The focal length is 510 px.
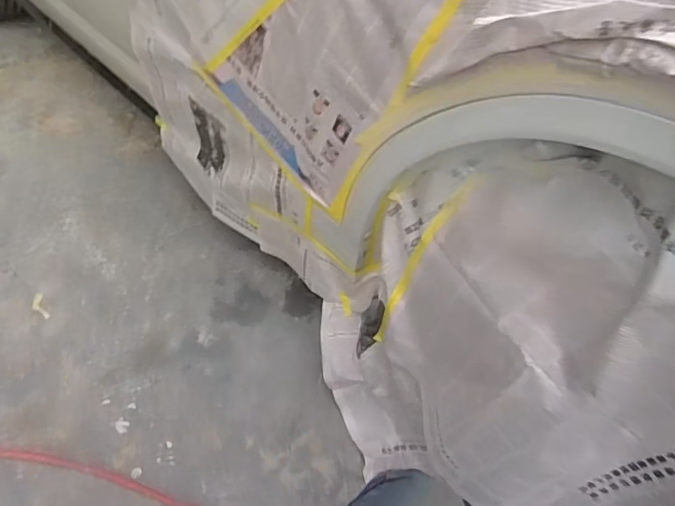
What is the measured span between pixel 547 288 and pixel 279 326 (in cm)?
70.1

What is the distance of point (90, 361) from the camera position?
1.063m

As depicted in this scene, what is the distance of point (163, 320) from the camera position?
3.800ft

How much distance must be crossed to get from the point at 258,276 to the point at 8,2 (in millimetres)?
1609

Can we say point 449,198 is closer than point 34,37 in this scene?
Yes

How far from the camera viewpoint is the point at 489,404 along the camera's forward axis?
0.694 meters

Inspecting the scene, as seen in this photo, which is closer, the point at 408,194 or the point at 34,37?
the point at 408,194

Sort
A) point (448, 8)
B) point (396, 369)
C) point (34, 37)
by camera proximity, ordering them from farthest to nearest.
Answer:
point (34, 37), point (396, 369), point (448, 8)

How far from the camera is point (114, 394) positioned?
102.2 cm

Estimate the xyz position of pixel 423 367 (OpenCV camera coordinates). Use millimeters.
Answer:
(138, 192, 849)

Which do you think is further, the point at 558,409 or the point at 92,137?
the point at 92,137

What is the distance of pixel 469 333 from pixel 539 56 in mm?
346

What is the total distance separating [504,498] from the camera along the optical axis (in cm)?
74.7

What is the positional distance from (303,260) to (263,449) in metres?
0.395

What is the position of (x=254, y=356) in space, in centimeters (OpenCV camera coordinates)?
(-19.1, 23.5, 112.7)

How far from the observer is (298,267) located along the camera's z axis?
1.115 meters

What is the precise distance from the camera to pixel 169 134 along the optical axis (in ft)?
4.111

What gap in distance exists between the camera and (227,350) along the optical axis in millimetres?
1127

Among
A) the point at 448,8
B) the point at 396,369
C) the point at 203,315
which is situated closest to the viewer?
the point at 448,8

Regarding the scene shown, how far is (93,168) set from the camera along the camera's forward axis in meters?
1.529

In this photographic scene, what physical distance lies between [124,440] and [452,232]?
2.452 ft

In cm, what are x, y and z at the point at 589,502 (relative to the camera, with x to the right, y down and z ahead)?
(33.9, 34.1, 70.6)

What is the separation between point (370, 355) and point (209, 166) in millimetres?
548
